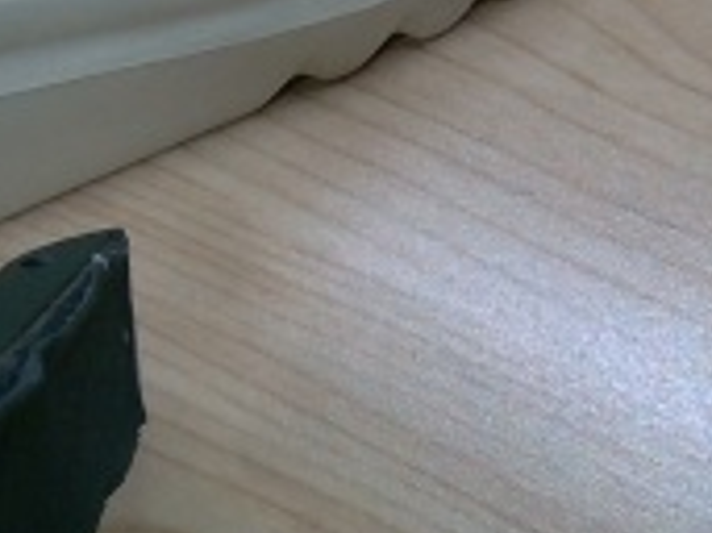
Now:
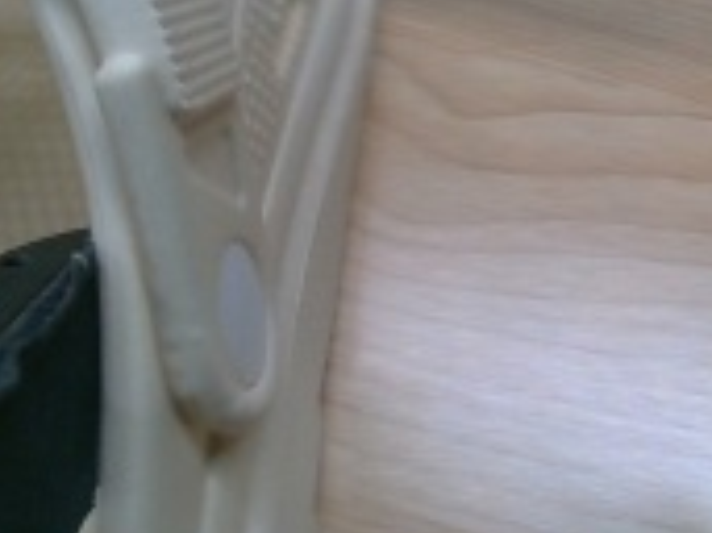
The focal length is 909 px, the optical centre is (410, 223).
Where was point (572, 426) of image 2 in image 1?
out of view
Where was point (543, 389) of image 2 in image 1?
out of view
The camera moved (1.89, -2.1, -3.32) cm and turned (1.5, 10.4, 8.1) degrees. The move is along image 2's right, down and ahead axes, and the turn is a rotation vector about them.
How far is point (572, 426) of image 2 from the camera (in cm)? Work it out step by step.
Match in image 1: out of view, so can't triangulate
Estimated depth ≈ 14.4 cm
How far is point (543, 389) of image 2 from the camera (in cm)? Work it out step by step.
Match in image 1: out of view, so can't triangulate
Estimated depth ≈ 14.8 cm
